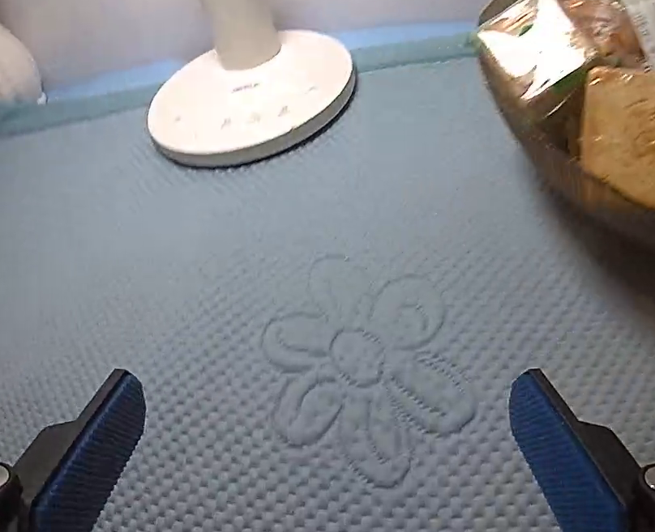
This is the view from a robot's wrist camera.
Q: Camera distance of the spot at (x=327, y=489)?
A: Estimated at 0.181 m.
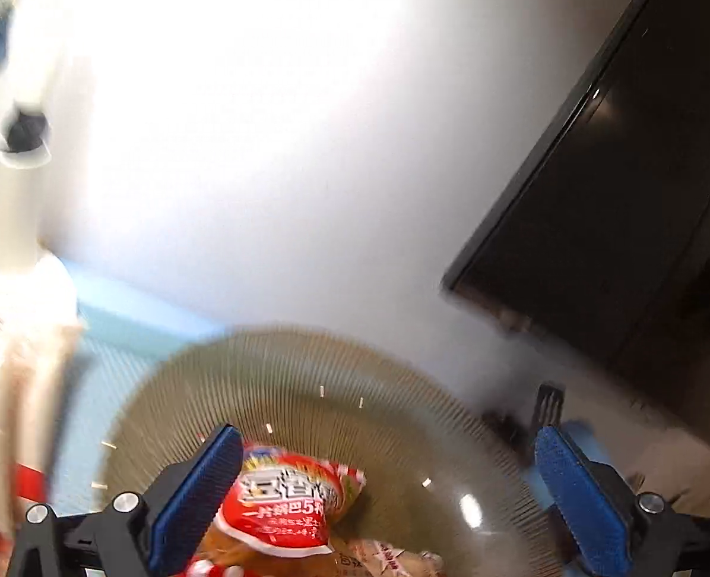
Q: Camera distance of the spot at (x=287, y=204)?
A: Estimated at 0.298 m.
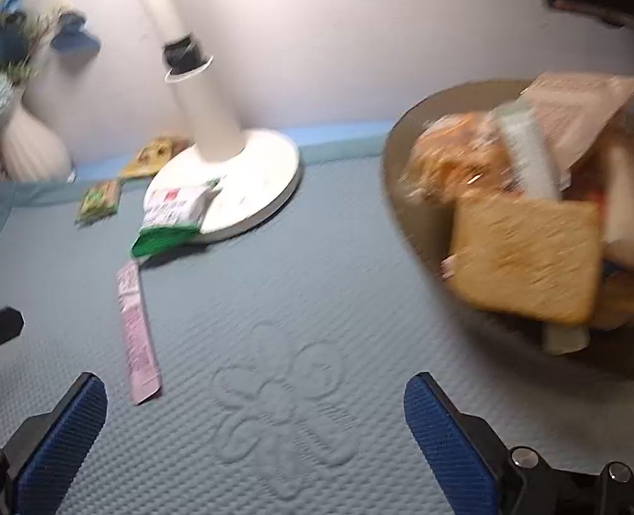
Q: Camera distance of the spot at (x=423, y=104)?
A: Estimated at 0.280 m.
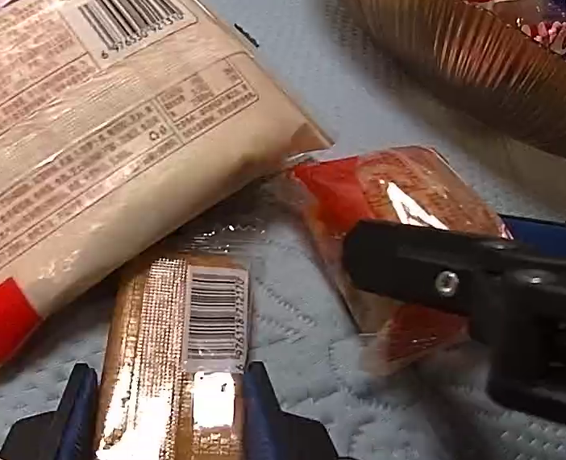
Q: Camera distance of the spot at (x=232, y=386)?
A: Estimated at 0.118 m.
